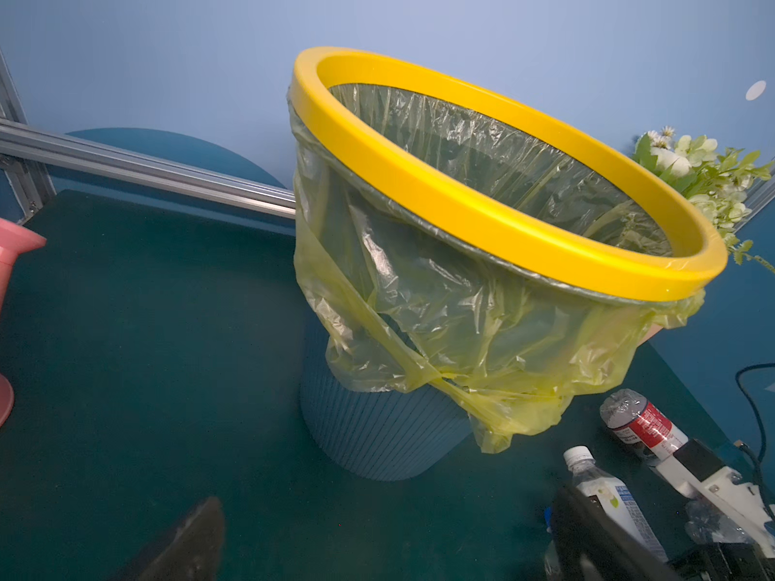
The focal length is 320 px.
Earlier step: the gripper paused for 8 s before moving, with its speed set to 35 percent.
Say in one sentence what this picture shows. A lined bin with a yellow rim stands on a dark green surface, with plastic bottles and flowers nearby.
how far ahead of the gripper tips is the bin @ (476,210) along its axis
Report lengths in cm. 5.9
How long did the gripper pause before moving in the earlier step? 8 s
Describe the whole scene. A blue ribbed bin with a yellow rim and a translucent yellow bag stands on a dark green surface. Plastic bottles and a black cable are at the lower right, with white flowers and green leaves behind the bin. A pink object is partly visible at the left edge, and the wall behind is blue.
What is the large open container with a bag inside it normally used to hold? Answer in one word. Trash
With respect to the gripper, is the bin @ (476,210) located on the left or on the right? right
